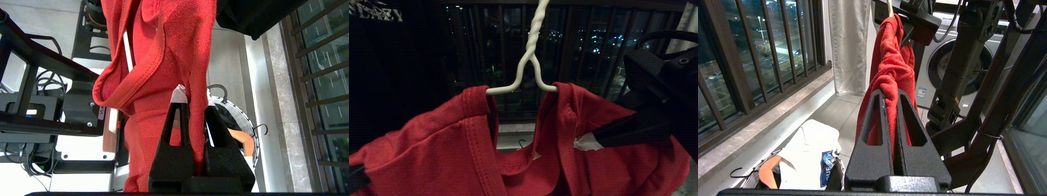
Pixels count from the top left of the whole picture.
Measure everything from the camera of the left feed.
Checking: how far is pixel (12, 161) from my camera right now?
45.6 cm
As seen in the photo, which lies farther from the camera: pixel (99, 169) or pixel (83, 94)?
pixel (99, 169)
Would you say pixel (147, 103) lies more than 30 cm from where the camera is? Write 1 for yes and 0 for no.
0
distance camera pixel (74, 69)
25.2 cm
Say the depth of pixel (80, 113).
27.1 cm
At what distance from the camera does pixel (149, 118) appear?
16.7 cm
